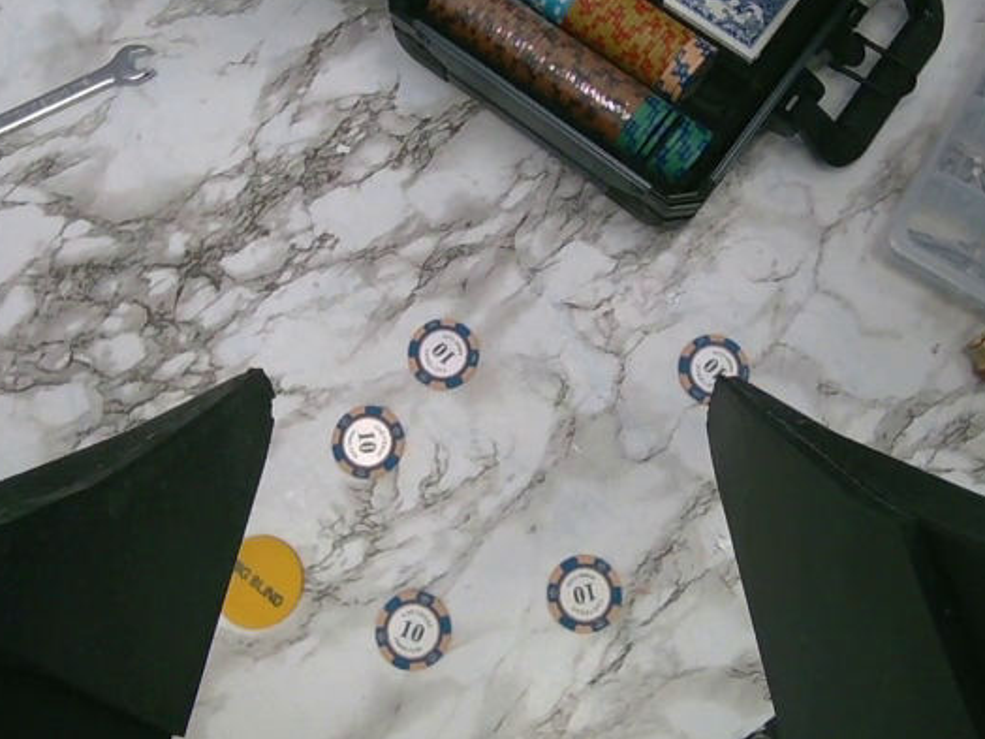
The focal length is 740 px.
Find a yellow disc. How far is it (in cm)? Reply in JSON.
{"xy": [265, 580], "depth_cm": 39.3}
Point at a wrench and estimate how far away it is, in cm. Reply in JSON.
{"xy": [125, 72], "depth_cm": 45.4}
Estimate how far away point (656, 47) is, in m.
0.412
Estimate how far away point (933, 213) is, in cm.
42.7
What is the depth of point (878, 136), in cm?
45.1
